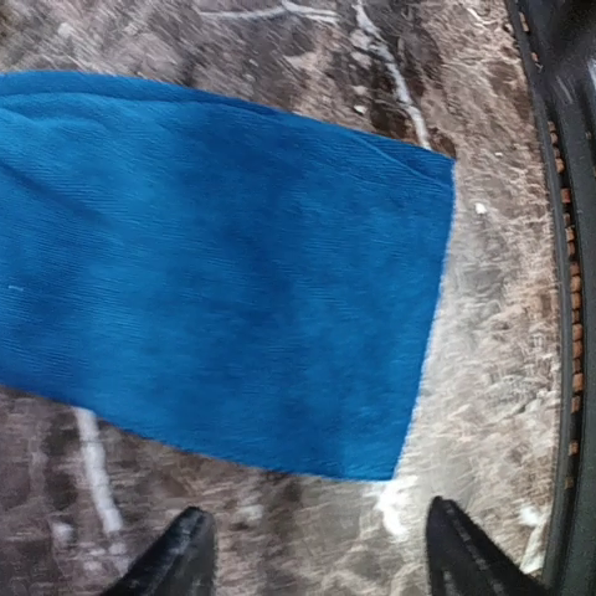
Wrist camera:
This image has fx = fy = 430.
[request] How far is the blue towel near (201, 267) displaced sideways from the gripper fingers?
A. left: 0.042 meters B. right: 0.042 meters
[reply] A
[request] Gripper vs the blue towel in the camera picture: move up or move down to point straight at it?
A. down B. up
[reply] B
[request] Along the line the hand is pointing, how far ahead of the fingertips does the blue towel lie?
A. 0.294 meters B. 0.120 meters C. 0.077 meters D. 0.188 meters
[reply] C
